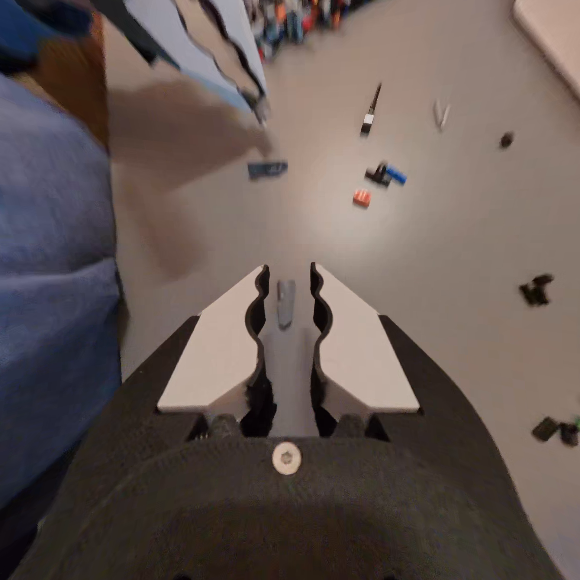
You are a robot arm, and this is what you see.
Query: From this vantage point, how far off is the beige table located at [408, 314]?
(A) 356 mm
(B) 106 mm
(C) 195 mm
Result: C
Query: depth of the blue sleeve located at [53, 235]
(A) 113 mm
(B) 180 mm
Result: B
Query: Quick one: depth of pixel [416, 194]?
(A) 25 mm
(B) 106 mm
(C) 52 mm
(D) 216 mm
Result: D
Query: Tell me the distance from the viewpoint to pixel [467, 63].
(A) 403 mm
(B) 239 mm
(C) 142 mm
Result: B
